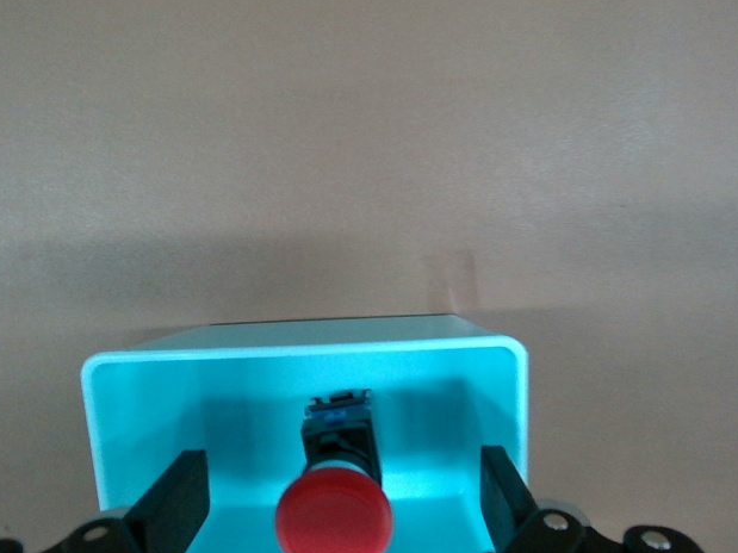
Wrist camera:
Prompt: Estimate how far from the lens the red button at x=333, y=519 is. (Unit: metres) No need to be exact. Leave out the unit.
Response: 0.15

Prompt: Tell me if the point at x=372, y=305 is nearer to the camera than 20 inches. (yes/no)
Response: yes

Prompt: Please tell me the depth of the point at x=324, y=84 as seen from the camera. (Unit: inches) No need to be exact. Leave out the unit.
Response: 8

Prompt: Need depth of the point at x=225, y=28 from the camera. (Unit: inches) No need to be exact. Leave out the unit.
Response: 8

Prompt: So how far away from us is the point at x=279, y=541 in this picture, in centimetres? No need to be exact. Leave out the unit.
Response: 15

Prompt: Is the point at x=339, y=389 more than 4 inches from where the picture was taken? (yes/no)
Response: yes

